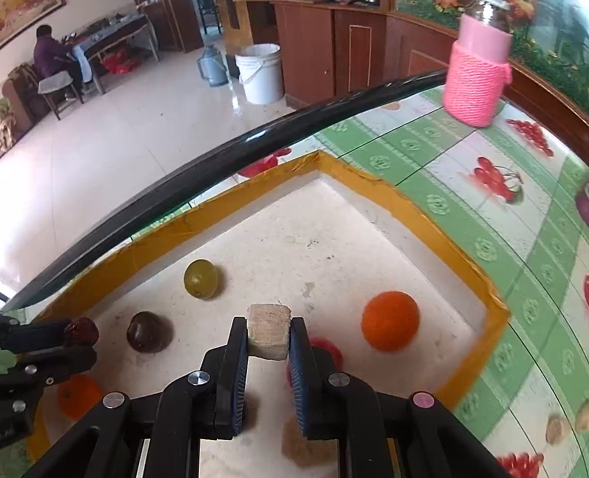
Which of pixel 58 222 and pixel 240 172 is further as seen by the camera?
pixel 58 222

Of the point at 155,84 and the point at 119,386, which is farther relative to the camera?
the point at 155,84

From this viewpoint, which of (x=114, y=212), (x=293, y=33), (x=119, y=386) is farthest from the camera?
(x=293, y=33)

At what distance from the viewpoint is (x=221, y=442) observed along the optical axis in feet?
0.416

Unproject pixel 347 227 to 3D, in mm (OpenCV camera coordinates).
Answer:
(40, -9, 207)

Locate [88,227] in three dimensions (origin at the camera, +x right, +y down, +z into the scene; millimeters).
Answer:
(-1116, -79, 1215)

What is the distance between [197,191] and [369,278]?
0.163 metres

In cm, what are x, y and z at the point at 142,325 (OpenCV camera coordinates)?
(-9.4, 5.4, 14.9)

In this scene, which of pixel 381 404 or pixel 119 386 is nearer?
pixel 381 404

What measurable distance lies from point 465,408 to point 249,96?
195.6 cm

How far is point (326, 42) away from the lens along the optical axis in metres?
1.083

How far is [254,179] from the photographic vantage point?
0.197m

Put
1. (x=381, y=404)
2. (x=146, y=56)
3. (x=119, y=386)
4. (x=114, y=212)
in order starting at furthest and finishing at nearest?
1. (x=146, y=56)
2. (x=114, y=212)
3. (x=119, y=386)
4. (x=381, y=404)

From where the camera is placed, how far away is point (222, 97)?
1.859 meters

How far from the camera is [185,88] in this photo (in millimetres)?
2043

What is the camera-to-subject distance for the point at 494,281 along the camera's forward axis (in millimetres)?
177

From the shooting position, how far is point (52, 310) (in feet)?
0.453

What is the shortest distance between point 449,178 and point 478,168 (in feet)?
0.171

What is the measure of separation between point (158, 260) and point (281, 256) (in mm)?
89

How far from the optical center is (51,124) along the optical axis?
7.240 ft

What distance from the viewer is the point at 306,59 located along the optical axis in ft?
4.141

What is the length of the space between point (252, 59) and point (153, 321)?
67.97 inches

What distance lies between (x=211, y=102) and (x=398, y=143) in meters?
1.944
